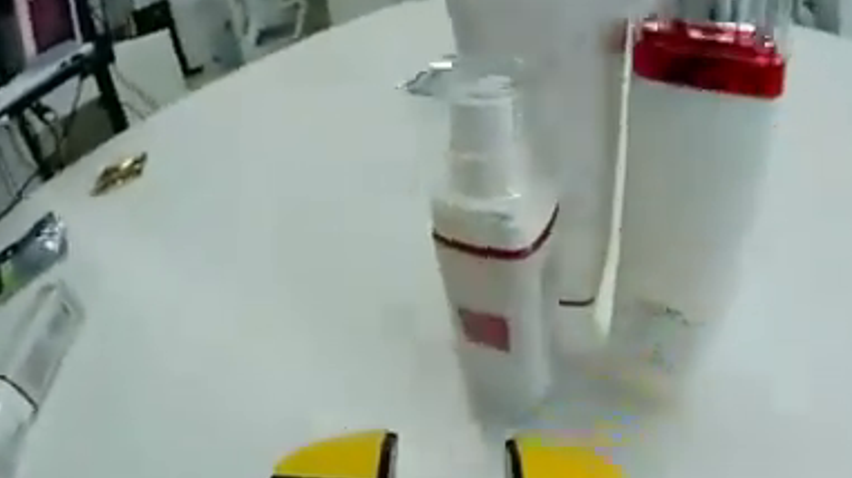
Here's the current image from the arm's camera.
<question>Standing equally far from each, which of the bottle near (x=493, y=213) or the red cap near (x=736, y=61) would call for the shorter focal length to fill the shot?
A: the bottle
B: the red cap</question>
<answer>A</answer>
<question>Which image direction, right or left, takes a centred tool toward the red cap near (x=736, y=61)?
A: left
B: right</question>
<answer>B</answer>
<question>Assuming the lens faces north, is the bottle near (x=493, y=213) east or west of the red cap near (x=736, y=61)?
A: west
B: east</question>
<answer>A</answer>
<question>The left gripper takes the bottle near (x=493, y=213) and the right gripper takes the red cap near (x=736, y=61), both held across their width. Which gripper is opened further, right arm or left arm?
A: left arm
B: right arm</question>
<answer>A</answer>
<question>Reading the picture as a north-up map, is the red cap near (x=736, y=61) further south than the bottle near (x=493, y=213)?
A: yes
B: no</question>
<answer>B</answer>
